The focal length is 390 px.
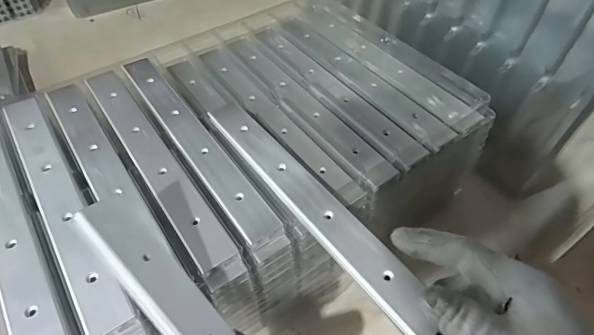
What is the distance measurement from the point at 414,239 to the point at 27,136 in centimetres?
33.6

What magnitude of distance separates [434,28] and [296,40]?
164mm

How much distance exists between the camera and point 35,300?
25.8cm

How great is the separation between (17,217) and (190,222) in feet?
0.43

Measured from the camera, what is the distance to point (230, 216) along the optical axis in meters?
0.30

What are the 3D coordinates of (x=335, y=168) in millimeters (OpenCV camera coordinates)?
(34, 1, 347)

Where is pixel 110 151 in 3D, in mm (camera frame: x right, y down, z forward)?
(-162, -14, 340)

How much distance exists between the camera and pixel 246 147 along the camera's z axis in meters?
0.34

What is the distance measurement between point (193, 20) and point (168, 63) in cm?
29.6

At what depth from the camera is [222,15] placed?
702 mm

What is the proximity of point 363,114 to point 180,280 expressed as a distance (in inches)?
9.45

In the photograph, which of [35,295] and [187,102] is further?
[187,102]

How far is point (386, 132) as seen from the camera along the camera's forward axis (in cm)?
37.5

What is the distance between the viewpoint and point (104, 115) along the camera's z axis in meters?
0.37

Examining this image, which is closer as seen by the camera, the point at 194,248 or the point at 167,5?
the point at 194,248

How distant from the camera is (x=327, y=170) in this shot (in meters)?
0.35

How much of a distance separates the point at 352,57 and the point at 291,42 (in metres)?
0.08

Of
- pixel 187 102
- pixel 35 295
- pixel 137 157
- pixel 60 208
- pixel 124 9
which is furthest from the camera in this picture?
pixel 124 9

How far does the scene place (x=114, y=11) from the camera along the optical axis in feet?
2.28

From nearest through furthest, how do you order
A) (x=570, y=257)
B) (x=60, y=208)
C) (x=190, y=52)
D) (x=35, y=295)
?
(x=35, y=295) < (x=60, y=208) < (x=190, y=52) < (x=570, y=257)

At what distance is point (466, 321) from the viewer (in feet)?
0.71

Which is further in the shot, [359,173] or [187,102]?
[187,102]

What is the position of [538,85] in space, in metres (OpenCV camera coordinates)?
(0.238, -0.081, 0.387)
